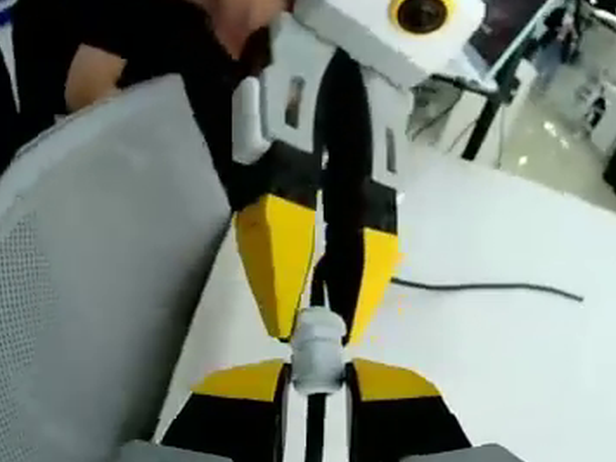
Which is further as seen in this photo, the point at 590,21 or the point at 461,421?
the point at 590,21

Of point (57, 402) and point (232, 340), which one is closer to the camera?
point (57, 402)

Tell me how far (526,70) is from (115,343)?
208.0cm

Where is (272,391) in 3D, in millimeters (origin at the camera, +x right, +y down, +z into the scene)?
(-9, 41, 86)

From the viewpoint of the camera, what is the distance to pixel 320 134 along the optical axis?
0.464ft

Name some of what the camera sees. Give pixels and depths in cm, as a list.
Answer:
- gland (320, 348): 12.0 cm

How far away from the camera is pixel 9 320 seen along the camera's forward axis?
0.174 m

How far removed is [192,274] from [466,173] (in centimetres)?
47.0

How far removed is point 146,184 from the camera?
295 mm

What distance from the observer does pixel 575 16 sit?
367.7 centimetres

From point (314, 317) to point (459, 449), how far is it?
2.85 inches

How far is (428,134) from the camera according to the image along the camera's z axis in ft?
6.883

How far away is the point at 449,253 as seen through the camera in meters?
0.436

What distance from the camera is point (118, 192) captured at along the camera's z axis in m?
0.268

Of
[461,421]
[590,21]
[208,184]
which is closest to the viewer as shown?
[461,421]

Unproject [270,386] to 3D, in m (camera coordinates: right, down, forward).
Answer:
(-0.009, 0.040, 0.088)

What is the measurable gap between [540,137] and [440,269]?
3.230 m

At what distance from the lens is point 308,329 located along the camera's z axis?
12.1cm
